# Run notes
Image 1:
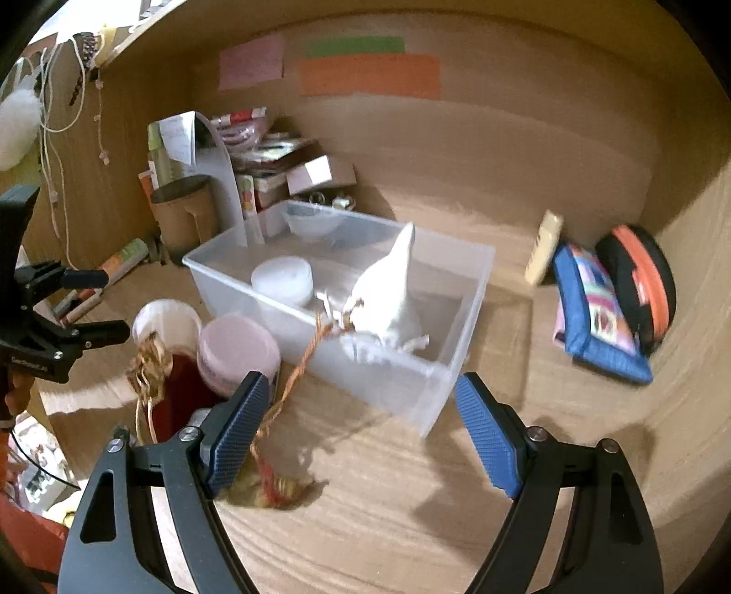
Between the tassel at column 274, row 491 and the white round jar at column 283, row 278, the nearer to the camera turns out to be the tassel.
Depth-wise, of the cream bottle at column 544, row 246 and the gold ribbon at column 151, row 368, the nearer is the gold ribbon.
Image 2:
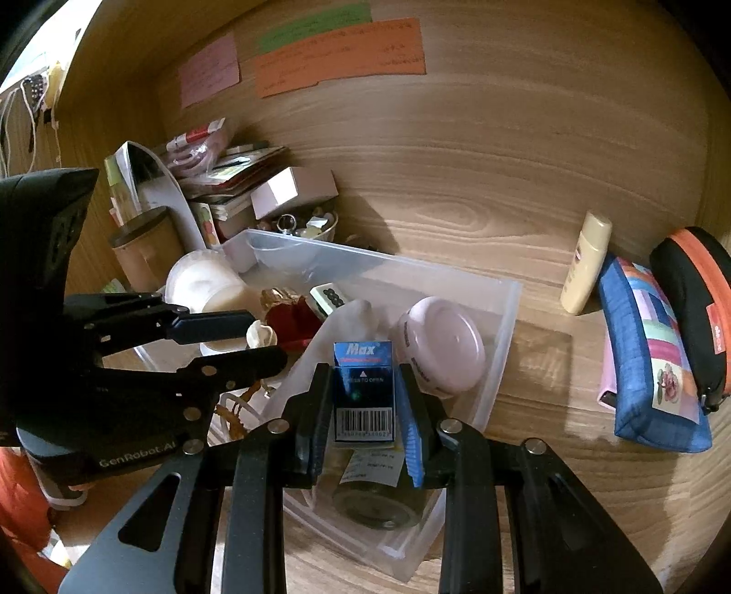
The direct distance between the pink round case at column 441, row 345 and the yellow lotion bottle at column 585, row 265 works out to 6.8 inches.
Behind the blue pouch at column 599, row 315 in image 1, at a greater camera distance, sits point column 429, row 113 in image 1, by 4.0 inches.
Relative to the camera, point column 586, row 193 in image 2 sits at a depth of 7.5 inches.
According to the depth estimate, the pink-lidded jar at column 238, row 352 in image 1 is 7.2 inches from the camera.
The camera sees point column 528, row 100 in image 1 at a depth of 9.1 inches.
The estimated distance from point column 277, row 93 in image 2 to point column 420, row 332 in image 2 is 12.7 inches.
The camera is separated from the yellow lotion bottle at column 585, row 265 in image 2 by 7.6 inches.
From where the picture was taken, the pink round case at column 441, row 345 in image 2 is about 6.0 inches away.
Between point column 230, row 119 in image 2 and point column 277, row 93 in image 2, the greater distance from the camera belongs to point column 230, row 119 in image 2.
